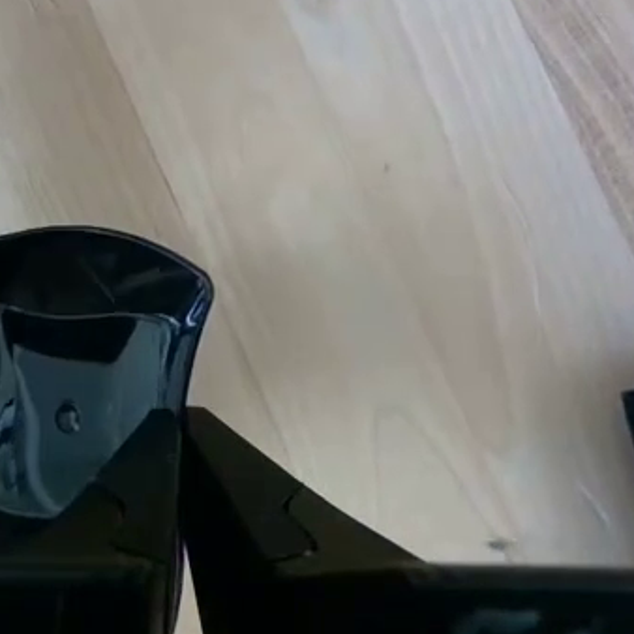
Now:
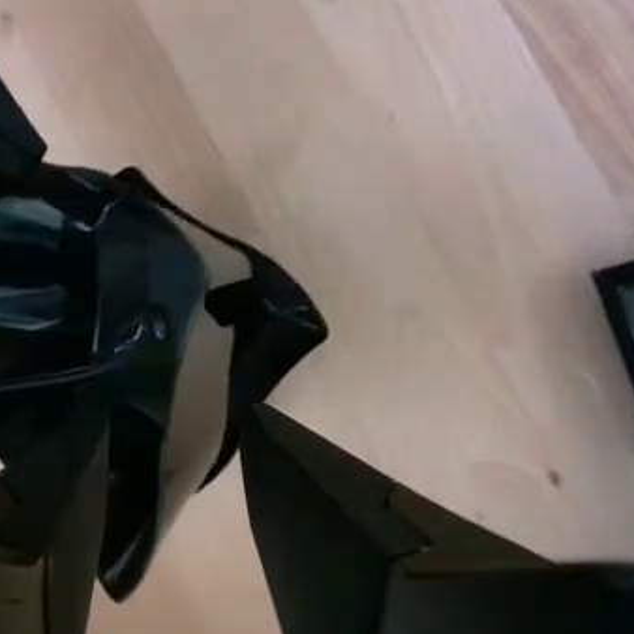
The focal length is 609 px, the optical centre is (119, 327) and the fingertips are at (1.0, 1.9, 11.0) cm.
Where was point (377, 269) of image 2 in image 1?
[355, 352]
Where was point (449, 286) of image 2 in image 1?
[440, 382]
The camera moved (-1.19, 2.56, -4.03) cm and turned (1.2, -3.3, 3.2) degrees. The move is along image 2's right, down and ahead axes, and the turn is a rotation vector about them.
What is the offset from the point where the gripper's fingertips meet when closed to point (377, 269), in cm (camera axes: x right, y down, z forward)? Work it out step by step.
Same point in image 1: (355, 352)
Lens distortion: small
With the camera's turn undone = (355, 352) rotated by (-1.2, 3.3, -3.2) degrees = (398, 351)
Disparity in y = 351 - 269 = 82 px
Pixels from centre = 351 - 327 = 24 px
Depth = (focal length * move down - pixels from centre * move ahead) / disparity = (609 * 2.56 - 24 * (-4.03)) / 82 = (1559.04 - (-96.72)) / 82 = 1655.76 / 82 = 20.2 cm
Right of the camera = (x - centre x) * depth / focal length = (377 - 119) * 20.2 / 609 = 8.6 cm
Down from the camera = (y - centre y) * depth / focal length = (269 - 327) * 20.2 / 609 = -1.9 cm
From the fingertips = (right, down, depth) - fingertips = (8.6, -1.9, 20.2) - (1.0, 1.9, 11.0) = (7.6, -3.8, 9.2) cm
Would the fingertips close on that exact spot? no
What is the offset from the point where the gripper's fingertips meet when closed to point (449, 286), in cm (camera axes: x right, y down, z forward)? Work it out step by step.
Same point in image 1: (440, 382)
Lens distortion: small
With the camera's turn undone = (440, 382) rotated by (-1.2, 3.3, -3.2) degrees = (490, 377)
Disparity in y = 377 - 286 = 91 px
Pixels from centre = 377 - 327 = 50 px
Depth = (focal length * move down - pixels from centre * move ahead) / disparity = (609 * 2.56 - 50 * (-4.03)) / 91 = (1559.04 - (-201.5)) / 91 = 1760.54 / 91 = 19.3 cm
Right of the camera = (x - centre x) * depth / focal length = (449 - 119) * 19.3 / 609 = 10.5 cm
Down from the camera = (y - centre y) * depth / focal length = (286 - 327) * 19.3 / 609 = -1.3 cm
From the fingertips = (right, down, depth) - fingertips = (10.5, -1.3, 19.3) - (1.0, 1.9, 11.0) = (9.5, -3.2, 8.3) cm
Would the fingertips close on that exact spot? no
